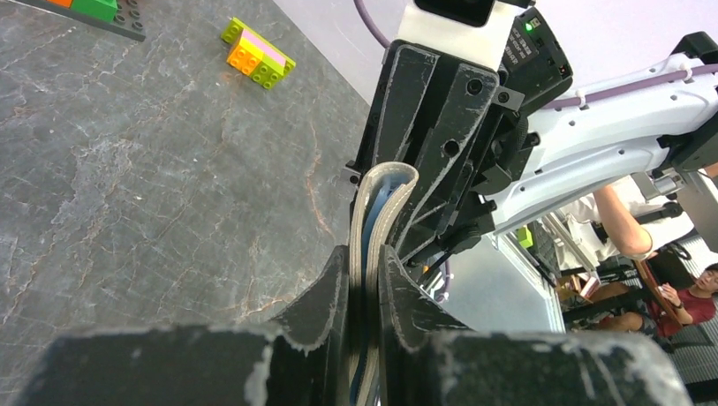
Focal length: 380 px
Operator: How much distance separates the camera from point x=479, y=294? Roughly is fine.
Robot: Around 66 centimetres.
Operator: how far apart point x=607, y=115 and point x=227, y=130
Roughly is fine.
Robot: Close to 38 centimetres.
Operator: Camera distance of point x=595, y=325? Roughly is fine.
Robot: The depth is 314 centimetres.
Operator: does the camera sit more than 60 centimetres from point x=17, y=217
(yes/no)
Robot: No.
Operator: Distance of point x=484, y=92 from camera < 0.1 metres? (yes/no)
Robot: No.
